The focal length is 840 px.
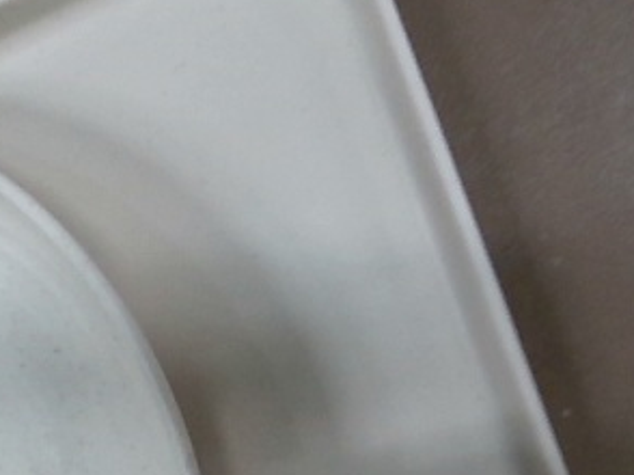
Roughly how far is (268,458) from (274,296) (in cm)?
3.4

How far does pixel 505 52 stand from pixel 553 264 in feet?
0.137

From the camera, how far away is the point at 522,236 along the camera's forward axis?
164mm

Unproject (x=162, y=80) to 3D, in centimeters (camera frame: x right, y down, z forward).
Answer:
(-3.2, -3.2, 17.3)

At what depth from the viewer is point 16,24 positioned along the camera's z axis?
0.177 metres

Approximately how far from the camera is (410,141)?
0.163 metres

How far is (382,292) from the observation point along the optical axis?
16.7cm

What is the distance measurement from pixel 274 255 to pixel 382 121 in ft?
0.112

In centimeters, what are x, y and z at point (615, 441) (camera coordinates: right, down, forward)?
(5.7, 3.9, 16.2)

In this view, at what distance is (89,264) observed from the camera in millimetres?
160

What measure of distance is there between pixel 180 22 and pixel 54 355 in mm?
73

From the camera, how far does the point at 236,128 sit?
17.0 centimetres

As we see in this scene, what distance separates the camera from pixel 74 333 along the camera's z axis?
167mm

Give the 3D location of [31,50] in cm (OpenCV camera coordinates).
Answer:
(-6.2, -4.0, 17.9)

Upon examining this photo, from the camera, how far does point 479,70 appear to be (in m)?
0.166

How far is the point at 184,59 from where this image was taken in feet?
0.563

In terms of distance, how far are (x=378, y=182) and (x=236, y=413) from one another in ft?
0.184

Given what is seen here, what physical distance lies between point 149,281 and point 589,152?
9.2cm
